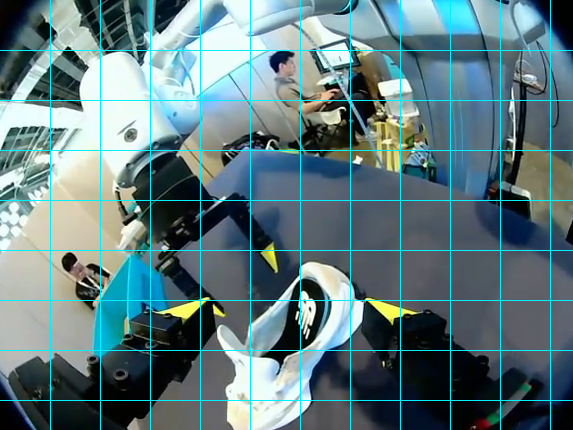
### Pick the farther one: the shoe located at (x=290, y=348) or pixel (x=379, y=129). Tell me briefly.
Pixel (x=379, y=129) is farther.

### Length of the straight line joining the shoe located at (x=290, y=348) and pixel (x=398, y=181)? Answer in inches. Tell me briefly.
Just about 15.0 inches.

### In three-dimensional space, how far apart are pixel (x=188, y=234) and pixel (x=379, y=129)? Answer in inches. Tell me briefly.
approx 89.0 inches

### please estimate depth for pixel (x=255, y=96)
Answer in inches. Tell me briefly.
74.6 inches, roughly.

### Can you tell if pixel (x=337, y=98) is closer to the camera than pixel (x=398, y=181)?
No.

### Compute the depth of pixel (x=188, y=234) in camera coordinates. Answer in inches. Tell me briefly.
Pixel (x=188, y=234) sits about 8.5 inches away.

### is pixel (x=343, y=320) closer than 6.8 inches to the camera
No.

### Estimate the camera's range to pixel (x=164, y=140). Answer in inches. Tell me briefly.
Pixel (x=164, y=140) sits about 7.4 inches away.

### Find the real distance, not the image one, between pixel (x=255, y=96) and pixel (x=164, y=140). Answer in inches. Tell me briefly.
They're about 81.1 inches apart.

